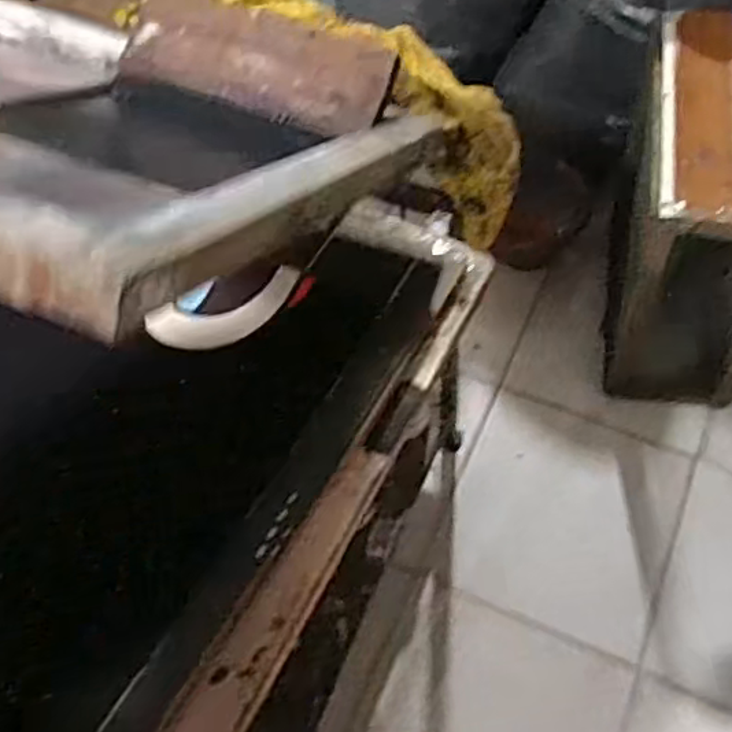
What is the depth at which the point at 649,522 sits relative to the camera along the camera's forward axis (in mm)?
1465

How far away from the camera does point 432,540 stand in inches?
58.26

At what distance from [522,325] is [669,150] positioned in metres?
0.63

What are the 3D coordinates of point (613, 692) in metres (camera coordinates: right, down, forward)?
(0.400, 0.524, 1.330)

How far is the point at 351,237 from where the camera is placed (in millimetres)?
919

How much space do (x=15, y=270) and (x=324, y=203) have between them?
9.02 inches

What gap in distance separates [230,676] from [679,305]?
3.747 ft

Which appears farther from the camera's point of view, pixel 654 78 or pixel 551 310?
pixel 551 310

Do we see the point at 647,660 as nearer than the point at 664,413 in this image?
Yes

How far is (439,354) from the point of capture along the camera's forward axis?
841mm

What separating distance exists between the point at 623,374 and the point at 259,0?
1002 mm

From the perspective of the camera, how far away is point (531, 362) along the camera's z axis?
5.545 feet

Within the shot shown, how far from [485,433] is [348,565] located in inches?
17.31

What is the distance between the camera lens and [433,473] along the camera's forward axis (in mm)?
1508

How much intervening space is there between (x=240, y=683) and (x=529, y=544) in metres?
0.94

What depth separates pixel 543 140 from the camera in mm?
1754

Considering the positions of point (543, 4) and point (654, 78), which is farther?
point (543, 4)

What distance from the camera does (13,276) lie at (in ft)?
1.42

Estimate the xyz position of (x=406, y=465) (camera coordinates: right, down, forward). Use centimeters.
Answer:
(6.8, 15.8, 133.5)

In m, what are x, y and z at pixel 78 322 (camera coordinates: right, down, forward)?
(-0.143, -0.023, 0.428)

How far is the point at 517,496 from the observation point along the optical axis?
1.56 m

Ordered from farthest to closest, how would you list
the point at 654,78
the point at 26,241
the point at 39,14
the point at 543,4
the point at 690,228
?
the point at 543,4 → the point at 654,78 → the point at 690,228 → the point at 39,14 → the point at 26,241

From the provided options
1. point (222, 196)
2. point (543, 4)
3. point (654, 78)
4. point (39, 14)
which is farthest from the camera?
point (543, 4)
